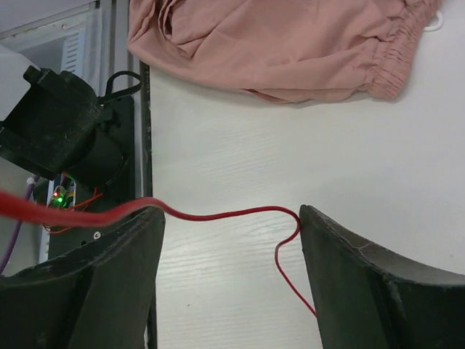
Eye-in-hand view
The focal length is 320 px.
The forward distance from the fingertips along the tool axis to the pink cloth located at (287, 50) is 24cm.
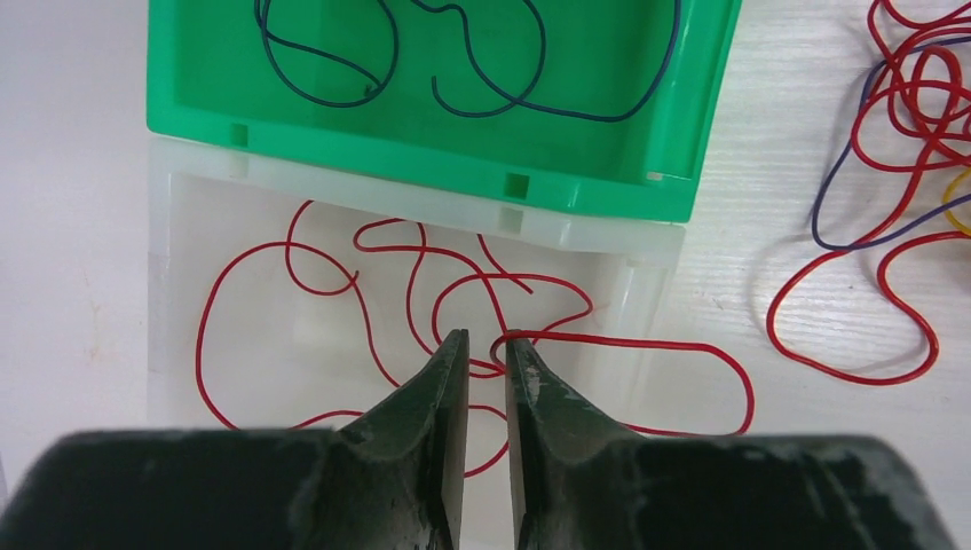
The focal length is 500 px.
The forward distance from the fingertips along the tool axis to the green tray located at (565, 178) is 3cm.
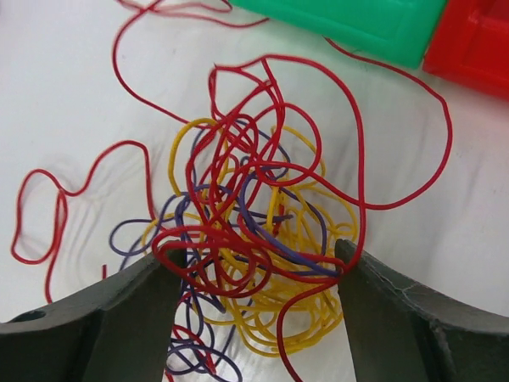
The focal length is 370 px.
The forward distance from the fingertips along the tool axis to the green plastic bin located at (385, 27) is 9cm.
